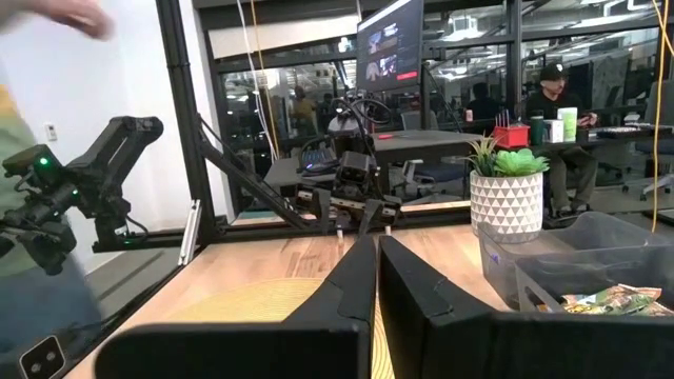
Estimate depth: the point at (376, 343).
400 millimeters
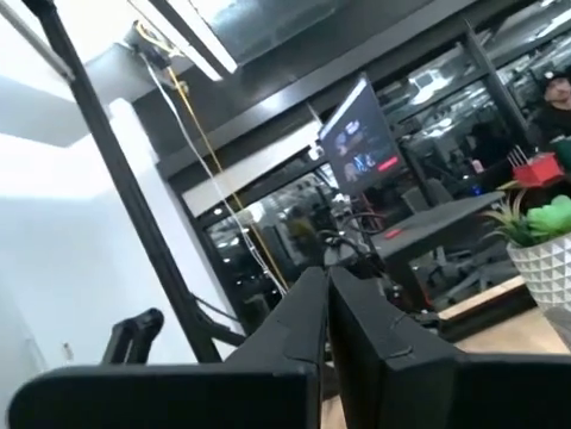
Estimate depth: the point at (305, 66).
3616 millimeters
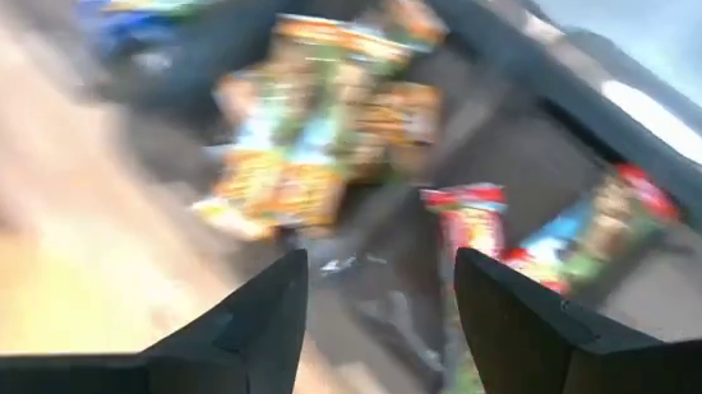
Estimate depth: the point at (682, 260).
237 millimeters
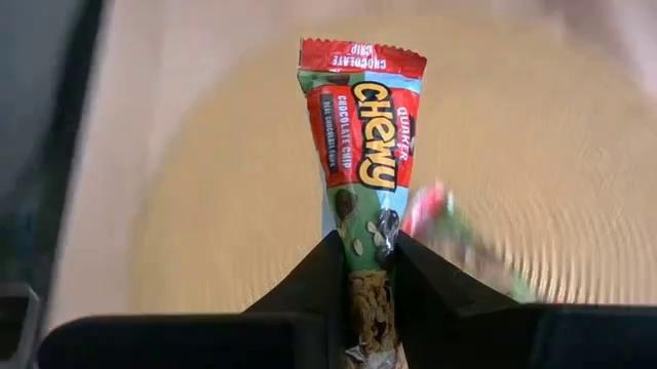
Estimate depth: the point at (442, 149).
227 millimeters
